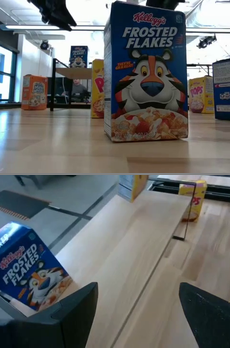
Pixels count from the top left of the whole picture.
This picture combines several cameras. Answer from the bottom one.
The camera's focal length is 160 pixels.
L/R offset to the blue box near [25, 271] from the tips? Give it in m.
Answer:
0.137 to the left
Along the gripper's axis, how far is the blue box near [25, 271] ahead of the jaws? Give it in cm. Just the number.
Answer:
8.0
